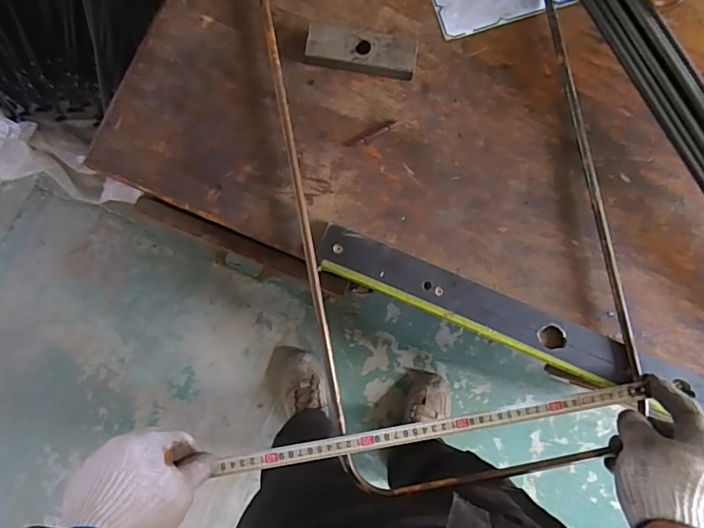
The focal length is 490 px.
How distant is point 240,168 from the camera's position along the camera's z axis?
0.551 metres

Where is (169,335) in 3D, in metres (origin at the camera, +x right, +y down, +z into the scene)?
(-0.486, 0.191, 1.293)

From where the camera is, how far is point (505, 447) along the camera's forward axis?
1.275 m

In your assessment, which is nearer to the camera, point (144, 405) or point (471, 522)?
point (471, 522)

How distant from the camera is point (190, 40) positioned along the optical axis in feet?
1.865

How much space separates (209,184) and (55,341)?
101.8 centimetres

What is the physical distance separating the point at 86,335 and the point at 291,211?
101.5 centimetres

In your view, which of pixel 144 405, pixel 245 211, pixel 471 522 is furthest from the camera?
pixel 144 405

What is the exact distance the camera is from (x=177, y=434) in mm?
476

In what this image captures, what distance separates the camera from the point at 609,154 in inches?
22.52

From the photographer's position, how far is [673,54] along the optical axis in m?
0.519

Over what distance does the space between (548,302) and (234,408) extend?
0.952 metres

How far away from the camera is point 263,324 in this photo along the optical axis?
1298 mm

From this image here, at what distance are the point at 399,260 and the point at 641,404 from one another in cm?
30.2

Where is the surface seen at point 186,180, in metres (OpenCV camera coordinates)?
(-0.187, -0.095, 0.549)

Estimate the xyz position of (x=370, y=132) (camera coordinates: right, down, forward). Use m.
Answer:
(0.021, -0.151, 0.559)

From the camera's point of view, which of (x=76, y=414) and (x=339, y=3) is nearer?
(x=339, y=3)

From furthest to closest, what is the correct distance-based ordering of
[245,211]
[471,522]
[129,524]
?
[245,211] > [129,524] > [471,522]

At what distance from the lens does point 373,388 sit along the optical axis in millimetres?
1294

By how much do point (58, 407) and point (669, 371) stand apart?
4.496 feet

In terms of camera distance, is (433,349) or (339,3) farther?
(433,349)

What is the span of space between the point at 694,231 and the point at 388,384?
2.868ft

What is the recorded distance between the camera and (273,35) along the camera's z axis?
55.5 centimetres
